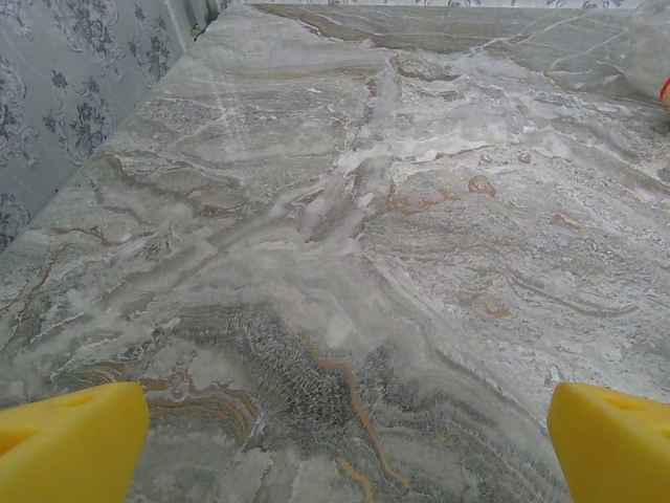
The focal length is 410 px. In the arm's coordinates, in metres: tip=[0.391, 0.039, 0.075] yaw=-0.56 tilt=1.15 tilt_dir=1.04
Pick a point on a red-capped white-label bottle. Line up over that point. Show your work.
Red-capped white-label bottle: at (647, 55)
Where the gripper would land: (356, 469)
Error right in the picture: about 0.188 m
Error up in the picture: about 0.229 m
Picture right, in the arm's axes = (cos(yaw), sin(yaw)) = (cos(-0.56), sin(-0.56)) = (0.847, -0.531)
Picture up, in the arm's axes = (-sin(yaw), cos(yaw)) = (0.531, 0.847)
Move = error right * picture right + error up * picture up = 0.188 * (0.847, -0.531) + 0.229 * (0.531, 0.847) = (0.281, 0.094) m
New position = tip + move = (0.391, 0.039) + (0.281, 0.094) = (0.672, 0.133) m
Distance to move = sqrt(0.281^2 + 0.094^2) = 0.296 m
Lined up before moving (within 0.02 m)? 0.296 >= 0.02, so no
